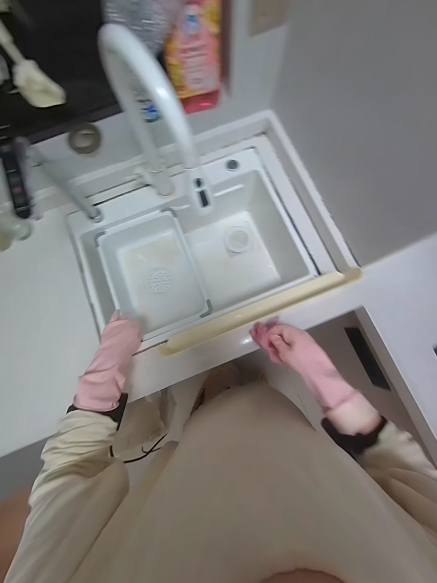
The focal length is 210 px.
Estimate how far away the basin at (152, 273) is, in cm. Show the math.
Edge pixels: (130, 220), (171, 328)
Physical size ≈ 36.3 cm
Apparent size = √((171 − 130)² + (328 − 220)²) = 116 px
Depth = focal length × physical size / apparent size = 210 × 36.3 / 116 = 65.7 cm
